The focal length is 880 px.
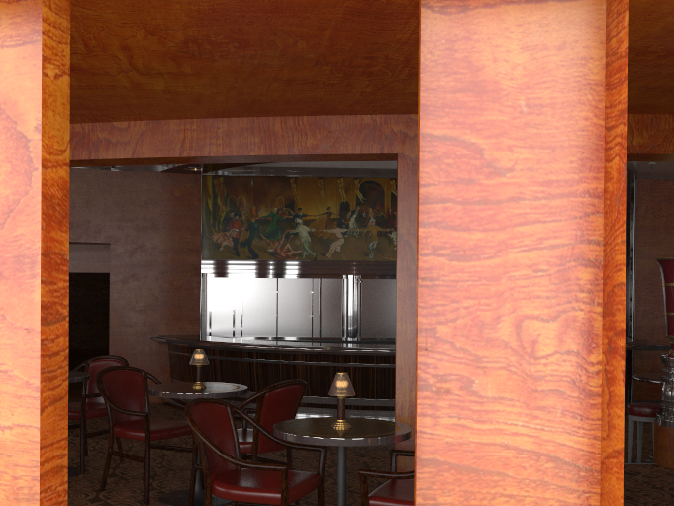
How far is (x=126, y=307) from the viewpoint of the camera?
13.3m

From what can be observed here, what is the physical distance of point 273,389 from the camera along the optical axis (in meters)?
5.05

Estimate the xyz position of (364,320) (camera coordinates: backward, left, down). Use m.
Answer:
(-14.19, -0.44, 1.09)

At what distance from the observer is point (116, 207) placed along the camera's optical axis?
13357 millimetres

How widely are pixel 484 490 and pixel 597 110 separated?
898 millimetres

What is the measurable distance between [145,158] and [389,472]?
2.15 m

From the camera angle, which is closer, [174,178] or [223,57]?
[223,57]

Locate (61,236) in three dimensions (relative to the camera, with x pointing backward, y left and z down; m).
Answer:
(-2.06, 0.65, -0.04)

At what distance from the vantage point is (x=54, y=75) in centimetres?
203

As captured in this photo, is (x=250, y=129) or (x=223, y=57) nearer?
(x=223, y=57)

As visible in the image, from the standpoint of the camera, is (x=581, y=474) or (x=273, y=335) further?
(x=273, y=335)

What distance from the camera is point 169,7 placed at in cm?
282

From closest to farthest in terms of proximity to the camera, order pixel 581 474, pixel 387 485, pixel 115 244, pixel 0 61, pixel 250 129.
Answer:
1. pixel 581 474
2. pixel 0 61
3. pixel 387 485
4. pixel 250 129
5. pixel 115 244

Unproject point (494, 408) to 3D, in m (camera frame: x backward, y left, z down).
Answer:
(-2.01, -0.36, 0.36)

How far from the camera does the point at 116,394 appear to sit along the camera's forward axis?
584 cm

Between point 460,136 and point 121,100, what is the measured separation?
8.38 feet

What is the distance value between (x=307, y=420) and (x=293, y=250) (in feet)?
31.9

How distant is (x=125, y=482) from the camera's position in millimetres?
5975

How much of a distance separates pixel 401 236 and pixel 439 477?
257cm

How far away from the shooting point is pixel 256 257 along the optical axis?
13.8 metres

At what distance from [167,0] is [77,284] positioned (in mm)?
24120

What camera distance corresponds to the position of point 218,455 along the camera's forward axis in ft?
12.8

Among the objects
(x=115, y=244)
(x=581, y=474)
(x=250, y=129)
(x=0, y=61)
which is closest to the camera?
(x=581, y=474)
